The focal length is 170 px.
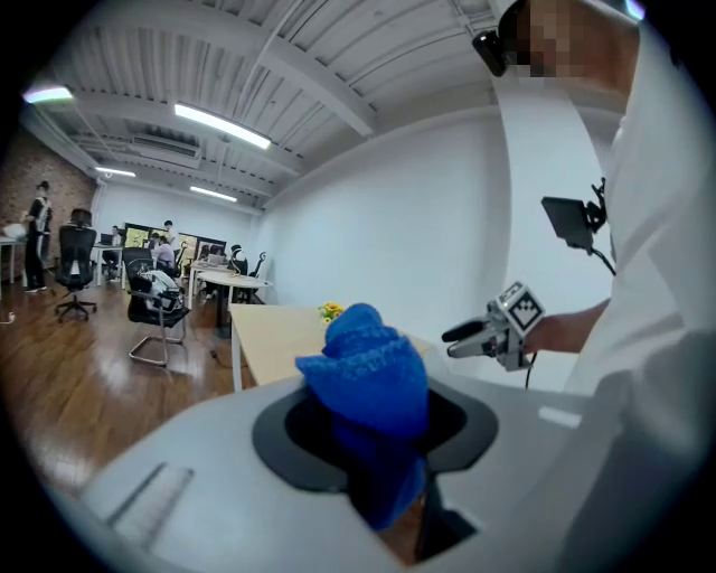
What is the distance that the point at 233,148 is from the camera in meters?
1.609

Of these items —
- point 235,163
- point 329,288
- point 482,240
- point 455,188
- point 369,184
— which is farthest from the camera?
point 235,163

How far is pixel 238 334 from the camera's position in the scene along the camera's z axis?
0.624 m

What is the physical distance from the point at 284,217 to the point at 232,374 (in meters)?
2.664

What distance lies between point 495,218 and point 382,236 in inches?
32.95

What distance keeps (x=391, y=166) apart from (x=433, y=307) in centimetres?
129.0

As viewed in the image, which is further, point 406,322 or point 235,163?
point 235,163

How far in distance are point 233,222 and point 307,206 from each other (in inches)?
128.93

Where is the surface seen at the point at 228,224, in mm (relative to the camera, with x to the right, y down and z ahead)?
(-3690, -1649, 3846)

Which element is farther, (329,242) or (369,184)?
(329,242)

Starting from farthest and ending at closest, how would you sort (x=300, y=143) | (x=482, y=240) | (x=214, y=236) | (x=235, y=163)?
(x=214, y=236)
(x=235, y=163)
(x=300, y=143)
(x=482, y=240)

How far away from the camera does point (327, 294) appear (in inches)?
70.68

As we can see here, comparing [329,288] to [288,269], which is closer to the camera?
[329,288]

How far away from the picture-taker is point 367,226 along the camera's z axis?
58.63 inches

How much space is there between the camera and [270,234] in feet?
11.000

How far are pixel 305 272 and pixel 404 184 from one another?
1542mm

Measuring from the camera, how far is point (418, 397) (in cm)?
6.3

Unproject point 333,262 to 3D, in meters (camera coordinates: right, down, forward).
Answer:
(-0.296, -0.226, 1.768)

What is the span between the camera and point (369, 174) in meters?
1.529

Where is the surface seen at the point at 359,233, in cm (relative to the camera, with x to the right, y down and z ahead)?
(-2.0, -47.5, 155.2)

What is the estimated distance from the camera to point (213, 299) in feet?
8.998

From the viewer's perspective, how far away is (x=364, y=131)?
4.629 feet

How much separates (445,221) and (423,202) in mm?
243
